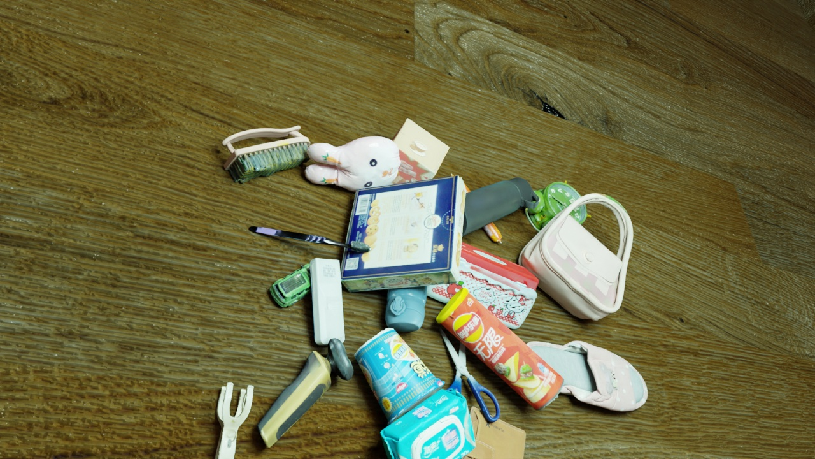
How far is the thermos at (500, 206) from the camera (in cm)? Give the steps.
Edges: (463, 228), (538, 198)
Real span parallel to the image plane: about 14.6 cm
Apparent span = sqrt((538 - 463)^2 + (228 - 198)^2) = 81 px
Focal length: about 580 px
Distance = focal length * real span / apparent span = 580 * 14.6 / 81 = 104.5 cm
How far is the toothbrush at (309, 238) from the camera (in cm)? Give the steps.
Edges: (250, 226), (370, 248)
Real span parallel to the image plane: about 18.5 cm
Apparent span = sqrt((370 - 250)^2 + (248 - 226)^2) = 122 px
Distance = focal length * real span / apparent span = 580 * 18.5 / 122 = 88.0 cm
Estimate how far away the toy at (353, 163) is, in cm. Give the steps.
Edges: (304, 170), (400, 158)
Real span parallel to the image plane: about 16.0 cm
Apparent span = sqrt((400 - 304)^2 + (170 - 158)^2) = 97 px
Distance = focal length * real span / apparent span = 580 * 16.0 / 97 = 95.7 cm
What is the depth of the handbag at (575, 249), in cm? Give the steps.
Edges: (627, 213), (546, 294)
Real span parallel to the image plane: about 21.7 cm
Apparent span = sqrt((627 - 546)^2 + (294 - 213)^2) = 115 px
Distance = focal length * real span / apparent span = 580 * 21.7 / 115 = 109.4 cm
